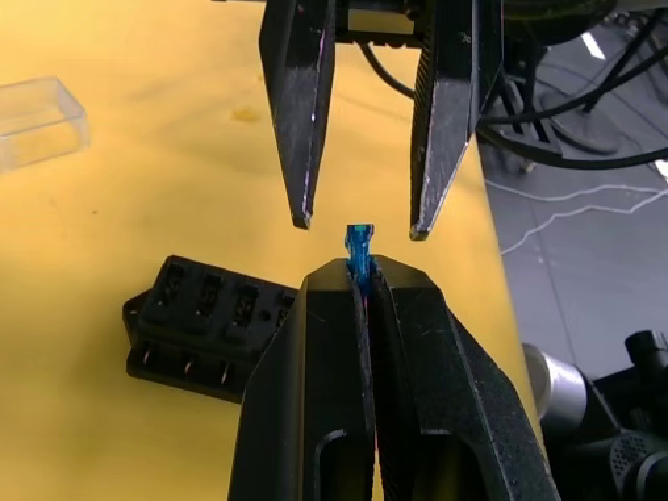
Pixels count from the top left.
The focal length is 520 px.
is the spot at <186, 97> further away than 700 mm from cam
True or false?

false

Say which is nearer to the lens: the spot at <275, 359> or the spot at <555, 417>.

the spot at <275, 359>

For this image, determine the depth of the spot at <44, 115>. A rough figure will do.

around 253 mm

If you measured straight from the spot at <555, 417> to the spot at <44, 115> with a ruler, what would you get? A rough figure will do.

around 406 mm

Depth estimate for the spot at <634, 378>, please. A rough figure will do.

around 557 mm

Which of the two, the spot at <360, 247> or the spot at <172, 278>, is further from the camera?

the spot at <172, 278>

